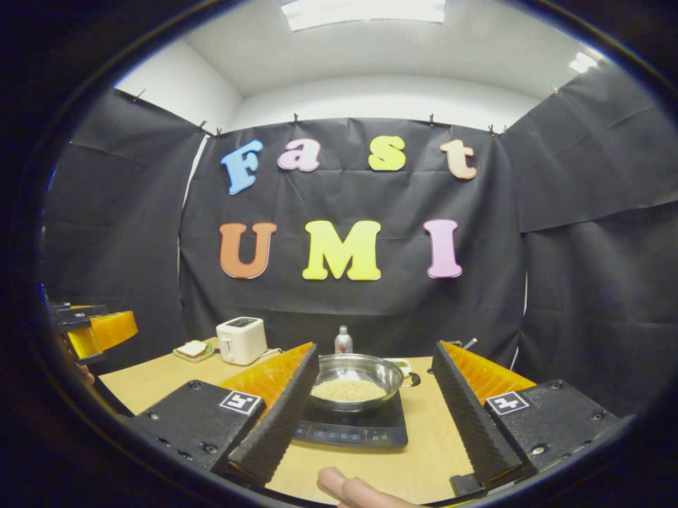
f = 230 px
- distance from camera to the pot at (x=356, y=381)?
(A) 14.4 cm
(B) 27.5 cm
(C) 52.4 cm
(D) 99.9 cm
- C
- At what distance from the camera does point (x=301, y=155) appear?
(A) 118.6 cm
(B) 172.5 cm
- A
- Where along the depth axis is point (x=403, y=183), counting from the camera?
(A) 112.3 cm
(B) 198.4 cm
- A
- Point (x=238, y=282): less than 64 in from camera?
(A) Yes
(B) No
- A
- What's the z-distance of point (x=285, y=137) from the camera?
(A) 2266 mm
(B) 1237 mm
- B
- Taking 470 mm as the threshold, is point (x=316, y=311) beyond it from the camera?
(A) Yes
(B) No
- A
